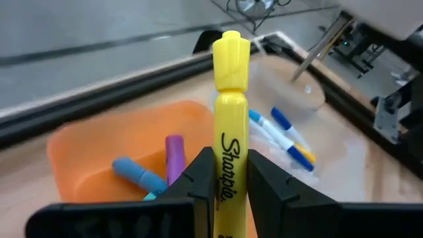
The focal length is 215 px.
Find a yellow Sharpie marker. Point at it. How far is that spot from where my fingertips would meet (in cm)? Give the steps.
Where the fingertips would meet: pixel (233, 158), depth ≈ 11.0 cm
Yellow Sharpie marker: pixel (230, 92), depth ≈ 9.3 cm
Forward = object depth - fingertip depth = 9.3 - 11.0 = -1.7 cm
Right of the fingertips ≈ -0.2 cm
Down from the fingertips ≈ -3.1 cm
Total distance = sqrt(forward^2 + right^2 + down^2) = sqrt((-1.7)^2 + (-0.2)^2 + (-3.1)^2) = 3.5 cm
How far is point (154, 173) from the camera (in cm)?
19.3
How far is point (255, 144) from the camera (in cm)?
28.0
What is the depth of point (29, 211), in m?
0.158
